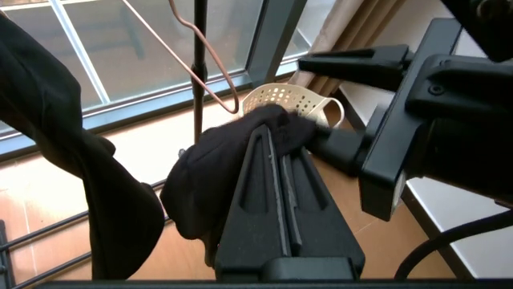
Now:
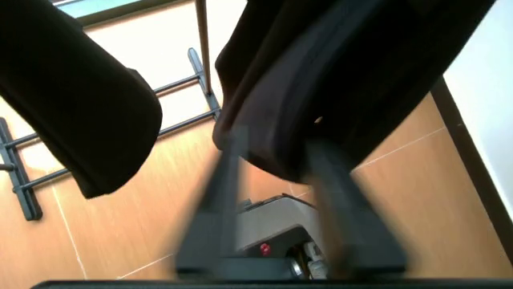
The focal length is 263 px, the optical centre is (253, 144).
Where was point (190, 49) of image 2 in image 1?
[181, 150]
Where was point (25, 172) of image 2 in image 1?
[12, 275]
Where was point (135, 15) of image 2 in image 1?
[134, 125]
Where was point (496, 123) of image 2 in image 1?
[438, 196]
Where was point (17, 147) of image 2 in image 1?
[10, 249]
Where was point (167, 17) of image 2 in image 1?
[161, 125]
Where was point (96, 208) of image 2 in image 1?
out of view
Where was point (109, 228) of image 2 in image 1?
out of view
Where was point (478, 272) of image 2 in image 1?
out of view
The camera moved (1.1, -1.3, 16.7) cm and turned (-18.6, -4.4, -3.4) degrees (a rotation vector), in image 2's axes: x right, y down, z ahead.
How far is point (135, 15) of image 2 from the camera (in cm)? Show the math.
Same point in image 1: (134, 125)
Lens distortion: small
Corrected for the turn = (134, 125) rotated by (18.6, 4.4, 3.4) degrees = (153, 29)
Shift in x = 153 - 135 = 18 px
Pixels from centre = 153 - 253 = -100 px
Depth = (focal length · move right - pixels from centre · move ahead) / shift = (263 · 1.1 - (-100) · 16.7) / 18 = (289.3 - (-1670)) / 18 = 1959.3 / 18 = 108.8 cm
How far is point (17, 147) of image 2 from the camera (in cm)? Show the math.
Same point in image 1: (10, 249)
Lens distortion: small
Corrected for the turn = (10, 249) rotated by (18.6, 4.4, 3.4) degrees = (55, 143)
Shift in x = 55 - 17 = 38 px
Pixels from centre = 55 - 253 = -198 px
Depth = (focal length · move right - pixels from centre · move ahead) / shift = (263 · 1.1 - (-198) · 16.7) / 38 = (289.3 - (-3306.6)) / 38 = 3595.9 / 38 = 94.6 cm
